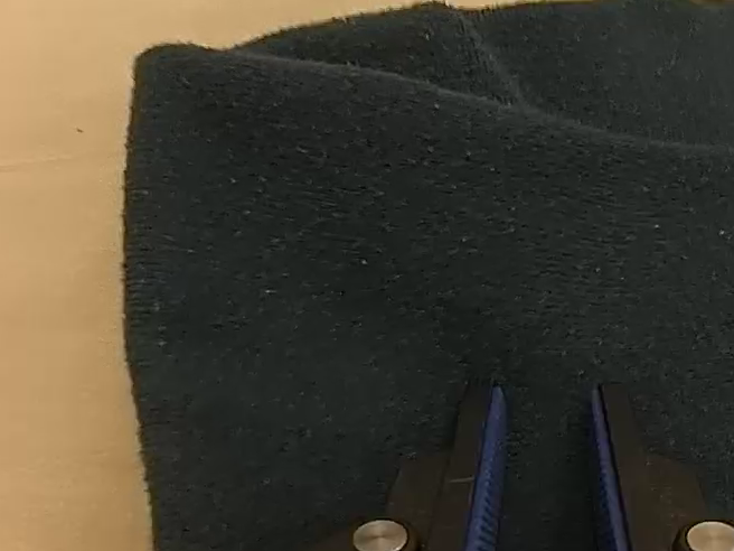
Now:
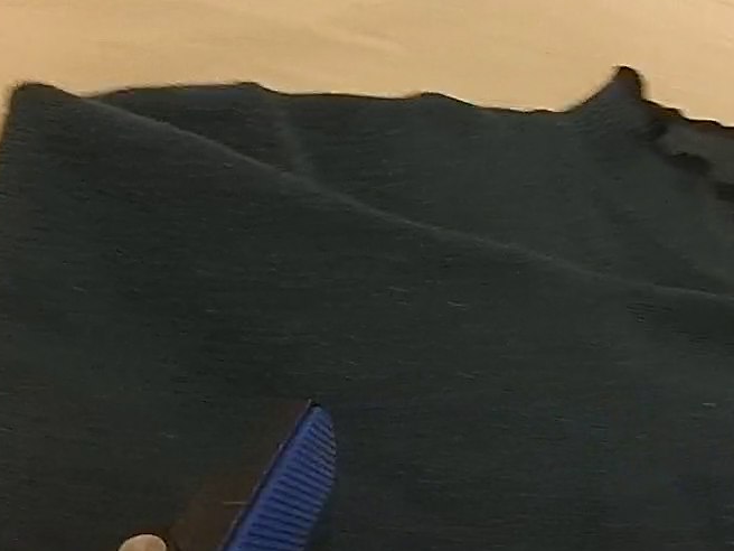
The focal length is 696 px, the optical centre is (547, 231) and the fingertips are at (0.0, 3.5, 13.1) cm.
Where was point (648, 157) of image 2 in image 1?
out of view
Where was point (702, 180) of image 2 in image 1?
out of view
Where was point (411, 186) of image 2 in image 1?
[636, 96]
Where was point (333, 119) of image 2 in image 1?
[535, 31]
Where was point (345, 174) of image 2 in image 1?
[561, 92]
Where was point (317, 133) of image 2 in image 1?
[520, 50]
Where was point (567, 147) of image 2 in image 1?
out of view
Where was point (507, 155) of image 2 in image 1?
[728, 47]
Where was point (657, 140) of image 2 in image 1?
out of view
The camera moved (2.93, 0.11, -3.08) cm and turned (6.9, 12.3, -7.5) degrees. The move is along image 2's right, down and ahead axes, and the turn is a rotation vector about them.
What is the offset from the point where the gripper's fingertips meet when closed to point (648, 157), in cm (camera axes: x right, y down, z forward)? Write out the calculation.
Same point in image 1: out of view, so can't triangulate
Estimated depth ≈ 26.7 cm
Right of the camera = (x - centre x) · depth / focal length = (648 - 547) · 26.7 / 696 = 3.9 cm
Down from the camera = (y - centre y) · depth / focal length = (157 - 231) · 26.7 / 696 = -2.8 cm
Offset = (right, down, depth) - fingertips = (3.9, -2.8, 26.7) - (0.0, 3.5, 13.1) = (3.9, -6.3, 13.6) cm
Between the fingers? no
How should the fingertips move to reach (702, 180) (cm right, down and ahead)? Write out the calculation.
Same point in image 1: out of view, so can't triangulate
Estimated depth ≈ 27.6 cm
Right of the camera ≈ 6.3 cm
Down from the camera ≈ -2.1 cm
Offset = (right, down, depth) - fingertips = (6.3, -2.1, 27.6) - (0.0, 3.5, 13.1) = (6.3, -5.6, 14.5) cm
Between the fingers? no
